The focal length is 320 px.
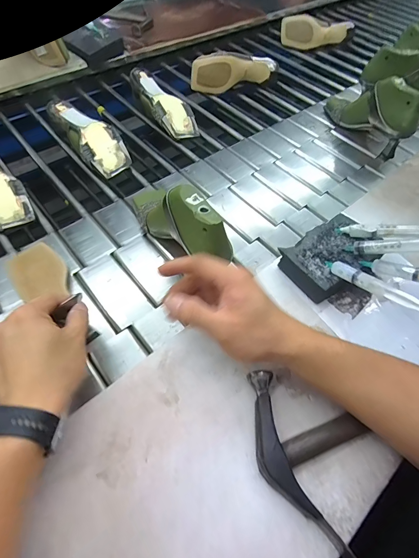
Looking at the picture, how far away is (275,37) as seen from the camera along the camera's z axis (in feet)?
3.392

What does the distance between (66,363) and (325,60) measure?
1.144 metres

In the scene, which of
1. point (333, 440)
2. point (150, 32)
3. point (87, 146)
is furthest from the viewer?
point (150, 32)

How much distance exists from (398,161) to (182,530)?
759 mm

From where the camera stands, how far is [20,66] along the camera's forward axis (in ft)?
2.367

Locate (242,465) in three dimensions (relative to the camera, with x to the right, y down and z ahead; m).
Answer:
(0.032, 0.182, 0.311)

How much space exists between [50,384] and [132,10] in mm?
1116

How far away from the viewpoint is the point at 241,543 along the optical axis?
279 mm

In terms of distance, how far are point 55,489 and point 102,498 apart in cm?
4.2

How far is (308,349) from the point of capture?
0.296 m

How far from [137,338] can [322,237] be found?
0.286m

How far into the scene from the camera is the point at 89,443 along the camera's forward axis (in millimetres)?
309

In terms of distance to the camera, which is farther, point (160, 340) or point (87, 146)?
point (87, 146)

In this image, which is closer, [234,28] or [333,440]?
[333,440]

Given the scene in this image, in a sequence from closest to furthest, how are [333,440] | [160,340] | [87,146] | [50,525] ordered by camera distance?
1. [50,525]
2. [333,440]
3. [160,340]
4. [87,146]

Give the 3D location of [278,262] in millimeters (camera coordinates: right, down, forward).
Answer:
(94, -23, 438)

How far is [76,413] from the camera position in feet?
1.066

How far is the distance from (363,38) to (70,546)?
4.703ft

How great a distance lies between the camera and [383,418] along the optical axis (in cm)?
29.0

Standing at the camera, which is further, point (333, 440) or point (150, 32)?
point (150, 32)

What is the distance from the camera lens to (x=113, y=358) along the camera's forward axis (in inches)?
16.39

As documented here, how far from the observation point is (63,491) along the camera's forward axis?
0.934ft

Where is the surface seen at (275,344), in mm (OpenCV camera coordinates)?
(61, 61, 295)
